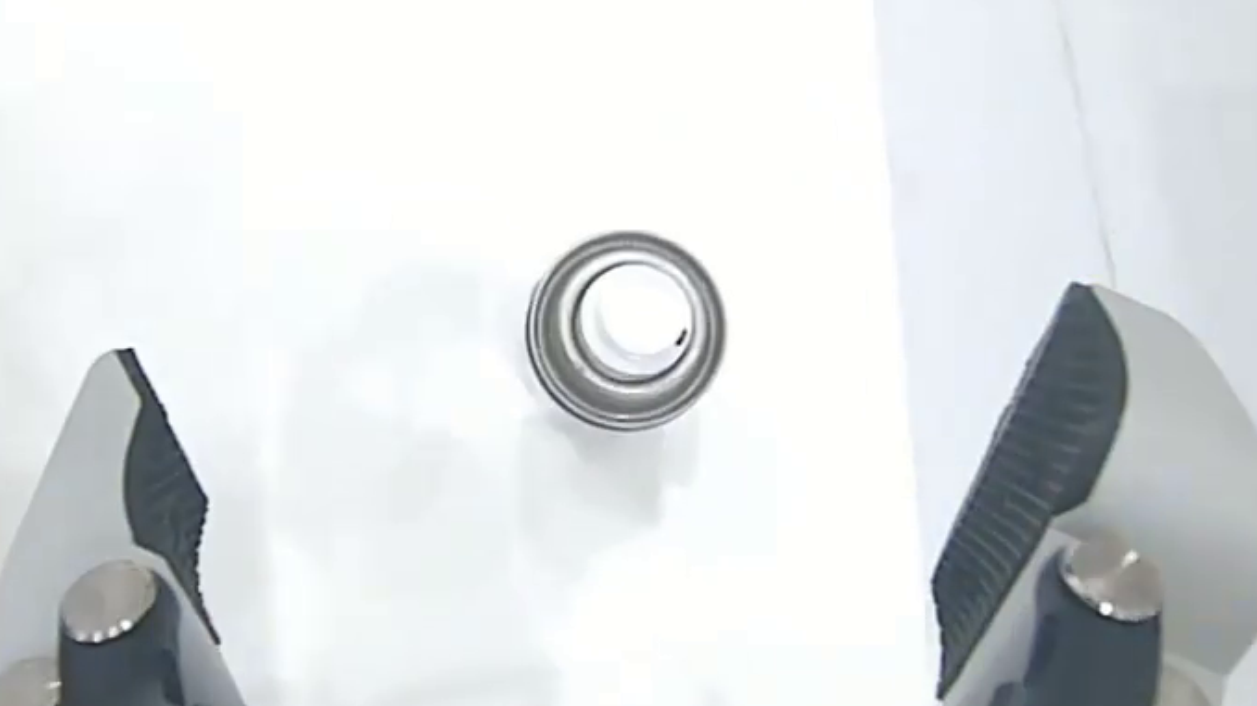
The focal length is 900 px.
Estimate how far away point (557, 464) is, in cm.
28.2
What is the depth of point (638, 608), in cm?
27.8
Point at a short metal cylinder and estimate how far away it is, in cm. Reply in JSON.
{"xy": [629, 364], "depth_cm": 18.5}
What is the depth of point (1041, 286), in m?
0.92
